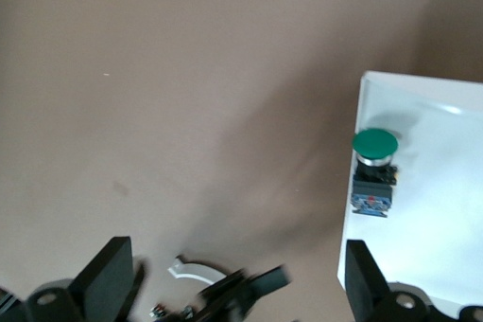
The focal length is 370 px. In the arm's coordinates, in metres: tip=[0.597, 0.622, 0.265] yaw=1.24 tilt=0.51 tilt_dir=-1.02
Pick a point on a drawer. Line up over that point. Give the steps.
Drawer: at (471, 199)
Spot straight below the gripper: (337, 56)
Offset right in the picture ≈ 0.142 m
Offset up in the picture ≈ -0.096 m
Picture right, in the arm's axes = (cos(yaw), sin(yaw)) = (cos(1.24), sin(1.24)) = (0.325, 0.946)
Picture up, in the arm's axes = (-sin(yaw), cos(yaw)) = (-0.946, 0.325)
Move = offset right × picture right + offset up × picture up = 0.142 × (0.325, 0.946) + (-0.096) × (-0.946, 0.325) = (0.137, 0.103) m
New position = tip + move = (0.597, 0.622) + (0.137, 0.103) = (0.734, 0.725) m
Length of the move = √(0.137² + 0.103²) = 0.171 m
Already lined up (within 0.02 m)? 0.171 ≥ 0.02, so no
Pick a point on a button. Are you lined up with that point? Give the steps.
Button: at (374, 169)
Spot straight below the gripper: (337, 56)
Offset right in the picture ≈ 0.054 m
Offset up in the picture ≈ -0.062 m
Picture right, in the arm's axes = (cos(yaw), sin(yaw)) = (cos(1.24), sin(1.24)) = (0.325, 0.946)
Picture up, in the arm's axes = (-sin(yaw), cos(yaw)) = (-0.946, 0.325)
Move = offset right × picture right + offset up × picture up = 0.054 × (0.325, 0.946) + (-0.062) × (-0.946, 0.325) = (0.076, 0.031) m
New position = tip + move = (0.597, 0.622) + (0.076, 0.031) = (0.673, 0.653) m
Length of the move = √(0.076² + 0.031²) = 0.082 m
Lined up (within 0.02 m)? 0.082 ≥ 0.02, so no
